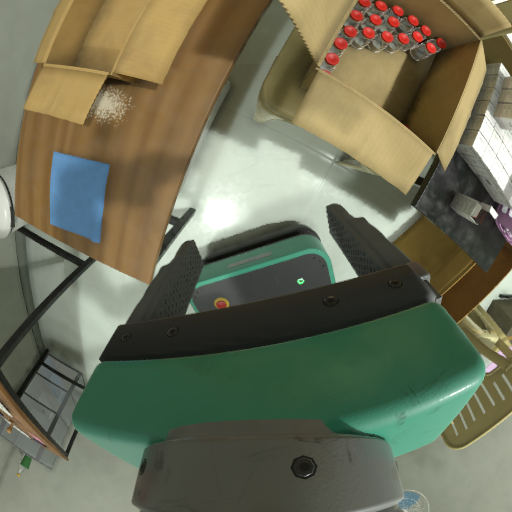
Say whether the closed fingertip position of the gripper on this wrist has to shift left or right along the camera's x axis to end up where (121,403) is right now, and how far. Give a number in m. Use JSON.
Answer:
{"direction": "left", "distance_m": 0.040}

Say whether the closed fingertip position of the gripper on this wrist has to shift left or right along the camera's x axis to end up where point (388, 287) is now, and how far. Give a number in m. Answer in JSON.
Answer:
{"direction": "right", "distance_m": 0.034}

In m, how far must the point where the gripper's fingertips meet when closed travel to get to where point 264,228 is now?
0.73

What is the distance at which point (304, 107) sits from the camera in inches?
10.29

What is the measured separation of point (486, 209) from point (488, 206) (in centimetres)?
2.5

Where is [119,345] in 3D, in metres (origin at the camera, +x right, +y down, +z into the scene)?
(-0.048, 0.032, 0.073)

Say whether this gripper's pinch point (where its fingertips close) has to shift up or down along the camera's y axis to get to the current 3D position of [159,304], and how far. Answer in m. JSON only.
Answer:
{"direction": "down", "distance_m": 0.040}

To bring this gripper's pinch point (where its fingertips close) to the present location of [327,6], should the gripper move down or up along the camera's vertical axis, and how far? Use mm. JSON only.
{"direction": "up", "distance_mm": 250}

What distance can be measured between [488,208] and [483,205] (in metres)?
0.01

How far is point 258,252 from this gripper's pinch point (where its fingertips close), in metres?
0.58

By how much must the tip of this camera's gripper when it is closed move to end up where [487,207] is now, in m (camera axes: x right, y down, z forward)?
(0.431, -0.076, 0.121)

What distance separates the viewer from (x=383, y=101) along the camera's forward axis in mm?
349

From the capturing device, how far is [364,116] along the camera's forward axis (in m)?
0.26

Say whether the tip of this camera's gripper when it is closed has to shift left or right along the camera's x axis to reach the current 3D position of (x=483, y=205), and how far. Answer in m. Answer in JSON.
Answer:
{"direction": "right", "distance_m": 0.428}

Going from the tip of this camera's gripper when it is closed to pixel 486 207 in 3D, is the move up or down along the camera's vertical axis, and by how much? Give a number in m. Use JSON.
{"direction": "up", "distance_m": 0.077}

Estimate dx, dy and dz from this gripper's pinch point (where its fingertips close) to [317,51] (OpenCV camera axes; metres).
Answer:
(0.066, -0.220, 0.020)

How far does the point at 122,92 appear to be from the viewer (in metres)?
0.32

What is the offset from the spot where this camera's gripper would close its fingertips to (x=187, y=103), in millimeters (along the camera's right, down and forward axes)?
(-116, -234, 149)

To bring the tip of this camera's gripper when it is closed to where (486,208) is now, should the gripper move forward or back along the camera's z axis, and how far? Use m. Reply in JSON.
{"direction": "forward", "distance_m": 0.129}
